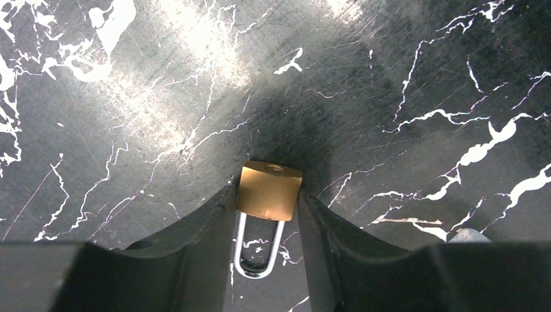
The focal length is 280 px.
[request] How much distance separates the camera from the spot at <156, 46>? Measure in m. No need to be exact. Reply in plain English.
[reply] I'd say 0.13 m.
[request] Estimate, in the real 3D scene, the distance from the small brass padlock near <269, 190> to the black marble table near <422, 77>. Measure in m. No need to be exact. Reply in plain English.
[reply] Around 0.09 m.
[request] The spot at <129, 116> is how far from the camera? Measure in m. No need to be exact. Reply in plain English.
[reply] 0.14 m.
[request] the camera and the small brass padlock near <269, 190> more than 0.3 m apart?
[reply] no
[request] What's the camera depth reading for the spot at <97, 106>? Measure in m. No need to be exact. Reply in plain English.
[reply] Looks like 0.14 m.
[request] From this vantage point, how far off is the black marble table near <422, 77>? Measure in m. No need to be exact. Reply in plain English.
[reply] That's 0.13 m.
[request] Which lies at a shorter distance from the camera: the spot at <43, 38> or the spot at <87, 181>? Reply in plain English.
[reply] The spot at <43, 38> is in front.
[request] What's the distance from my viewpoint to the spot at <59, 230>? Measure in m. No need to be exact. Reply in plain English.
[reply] The depth is 0.17 m.
